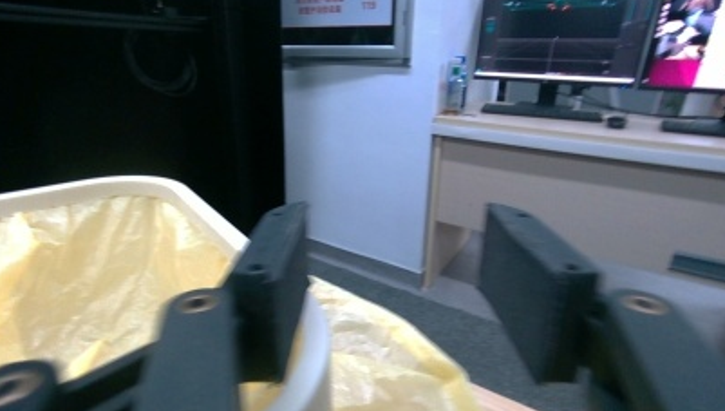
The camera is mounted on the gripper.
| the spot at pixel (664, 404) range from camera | 48 mm |
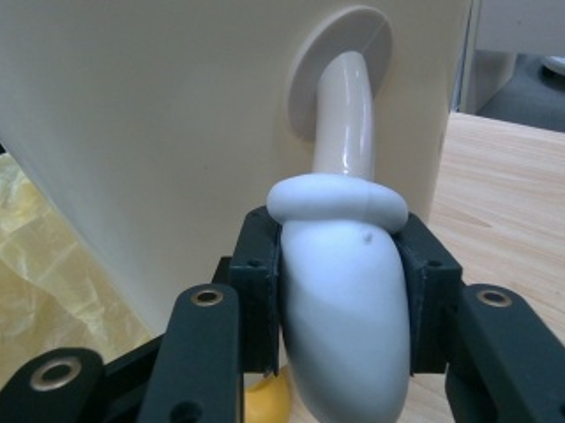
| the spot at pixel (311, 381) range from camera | 77 mm |
